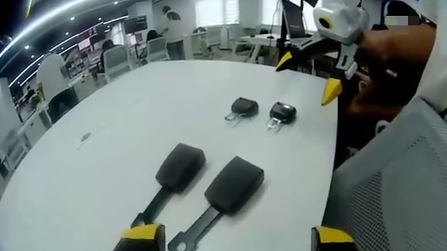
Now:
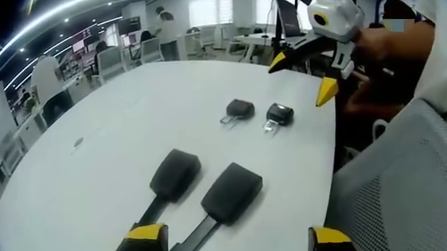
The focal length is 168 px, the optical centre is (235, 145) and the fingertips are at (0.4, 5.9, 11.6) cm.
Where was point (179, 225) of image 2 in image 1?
[182, 215]
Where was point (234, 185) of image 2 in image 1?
[236, 177]
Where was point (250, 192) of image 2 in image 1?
[252, 184]
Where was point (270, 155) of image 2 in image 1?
[273, 151]
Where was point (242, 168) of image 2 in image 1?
[244, 162]
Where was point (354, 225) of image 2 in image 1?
[354, 220]
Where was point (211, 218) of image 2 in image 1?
[213, 209]
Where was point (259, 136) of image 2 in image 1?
[262, 133]
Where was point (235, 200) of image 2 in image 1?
[238, 192]
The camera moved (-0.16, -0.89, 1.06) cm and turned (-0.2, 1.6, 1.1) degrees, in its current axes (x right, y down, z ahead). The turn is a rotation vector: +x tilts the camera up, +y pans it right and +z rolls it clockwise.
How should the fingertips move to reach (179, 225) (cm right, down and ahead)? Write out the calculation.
Same point in image 1: (182, 215)
Lens distortion: too large to triangulate
Depth ≈ 19.7 cm
Right of the camera ≈ -7.5 cm
Down from the camera ≈ 10.6 cm
Offset = (right, down, depth) − fingertips = (-7.5, 10.6, 19.7) − (0.4, 5.9, 11.6) = (-7.9, 4.7, 8.1) cm
Is that point where the fingertips would close? no
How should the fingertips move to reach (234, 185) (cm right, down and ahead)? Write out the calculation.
Same point in image 1: (236, 177)
Lens distortion: small
Corrected for the turn = (236, 177) rotated by (0.2, -1.6, -1.1) degrees = (232, 176)
Disparity in y = 176 − 185 = -9 px, too small to triangulate
Depth ≈ 20.8 cm
Right of the camera = (x − centre x) × depth ÷ focal length = (234 − 235) × 20.8 ÷ 168 = -0.1 cm
Down from the camera = (y − centre y) × depth ÷ focal length = (185 − 145) × 20.8 ÷ 168 = 5.0 cm
Offset = (right, down, depth) − fingertips = (-0.1, 5.0, 20.8) − (0.4, 5.9, 11.6) = (-0.5, -0.9, 9.2) cm
Is that point where the fingertips would close? no
